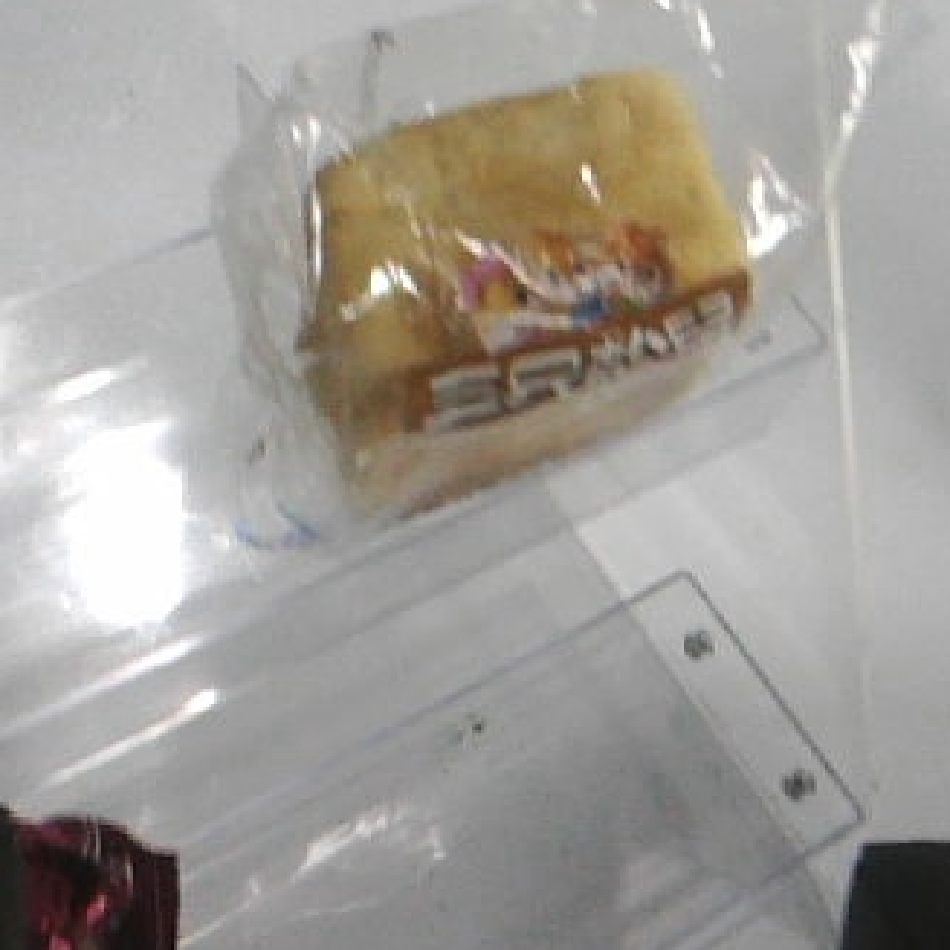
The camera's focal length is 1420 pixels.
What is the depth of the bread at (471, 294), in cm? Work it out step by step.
Actual size ≈ 7.6 cm
Opposite edges: (306, 358), (725, 196)
Size in pixels = √((725 − 306)² + (358 − 196)²) = 449 px
Depth = focal length × actual size / size in pixels = 1420 × 7.6 / 449 = 24.0 cm
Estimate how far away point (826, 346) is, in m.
0.473
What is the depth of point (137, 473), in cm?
39.8
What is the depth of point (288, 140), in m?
0.230
